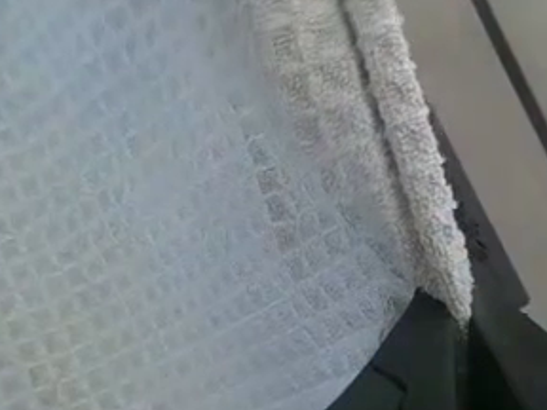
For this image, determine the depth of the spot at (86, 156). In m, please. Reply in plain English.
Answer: The spot at (86, 156) lies at roughly 0.181 m from the camera.
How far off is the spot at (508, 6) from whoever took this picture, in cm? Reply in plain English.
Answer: In this image, the depth of the spot at (508, 6) is roughly 180.7 cm.
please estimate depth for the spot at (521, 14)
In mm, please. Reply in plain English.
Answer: From the lens, the spot at (521, 14) is about 1819 mm away.
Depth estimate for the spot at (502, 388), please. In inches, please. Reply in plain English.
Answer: In this image, the depth of the spot at (502, 388) is roughly 2.6 in.
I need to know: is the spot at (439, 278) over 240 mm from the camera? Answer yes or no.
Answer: no
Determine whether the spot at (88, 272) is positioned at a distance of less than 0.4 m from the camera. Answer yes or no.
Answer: yes
